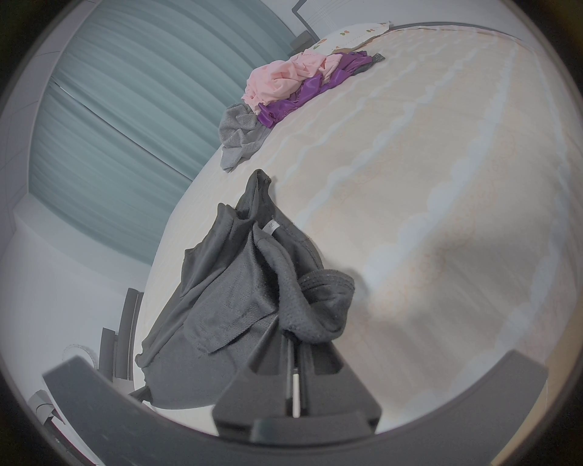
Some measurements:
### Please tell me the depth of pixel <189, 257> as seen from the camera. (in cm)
23.0 cm

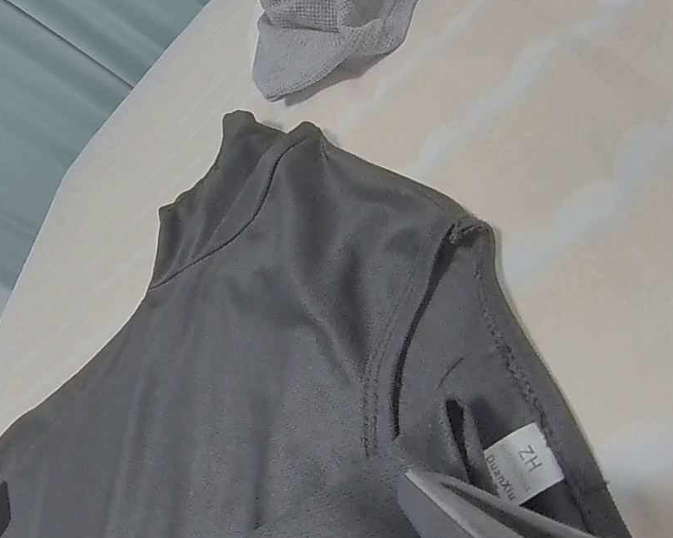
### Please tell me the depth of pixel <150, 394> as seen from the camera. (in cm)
25.2 cm

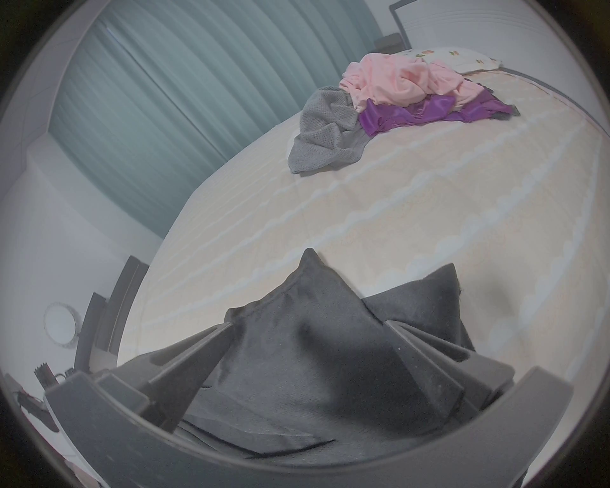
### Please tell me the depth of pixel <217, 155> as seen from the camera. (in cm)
126.6 cm

